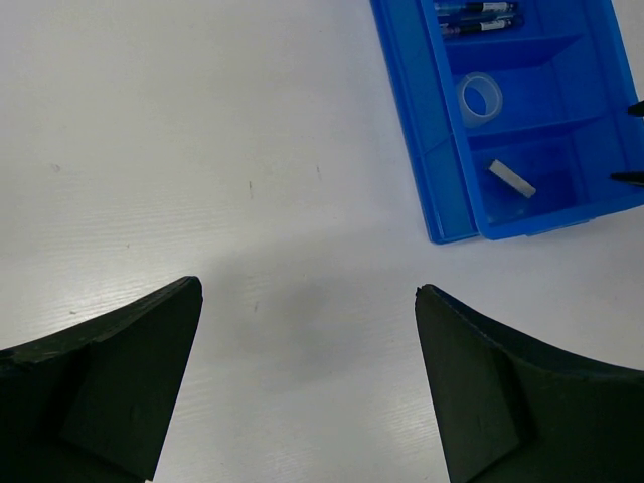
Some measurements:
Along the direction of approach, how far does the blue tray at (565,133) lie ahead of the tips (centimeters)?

27.2

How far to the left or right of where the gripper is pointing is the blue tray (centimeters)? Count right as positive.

25.8

